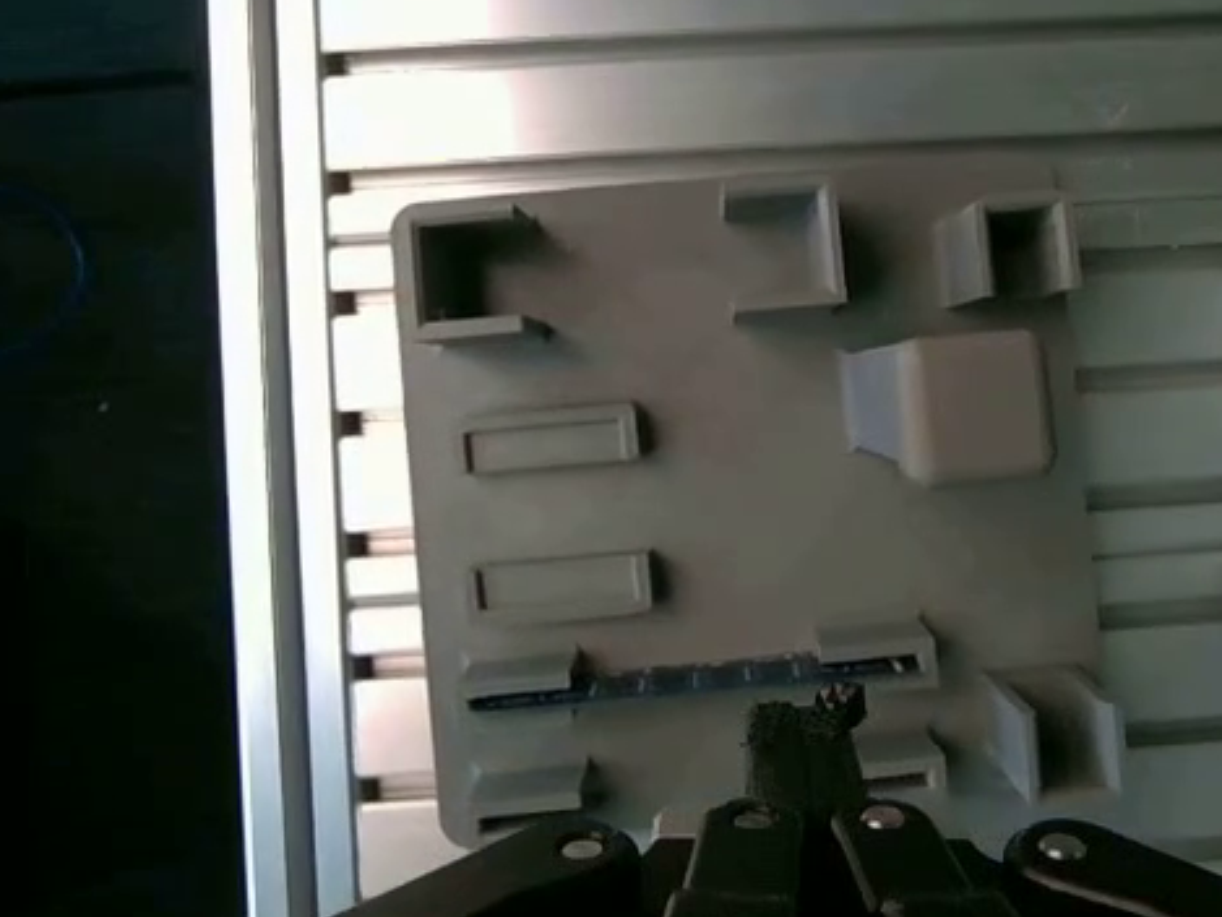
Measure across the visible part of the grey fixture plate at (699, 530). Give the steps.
Actual span ≈ 21.7 cm
Edges: (415, 533), (1080, 480)
Apparent span = sqrt((1080 - 415)^2 + (533 - 480)^2) = 667 px
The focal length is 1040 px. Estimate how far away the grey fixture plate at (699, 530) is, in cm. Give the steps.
Depth = focal length * actual span / apparent span = 1040 * 21.7 / 667 = 33.8 cm
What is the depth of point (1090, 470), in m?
0.34
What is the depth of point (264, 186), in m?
0.34
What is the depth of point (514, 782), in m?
0.32
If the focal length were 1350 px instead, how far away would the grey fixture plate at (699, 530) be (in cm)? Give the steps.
Depth = focal length * actual span / apparent span = 1350 * 21.7 / 667 = 43.9 cm
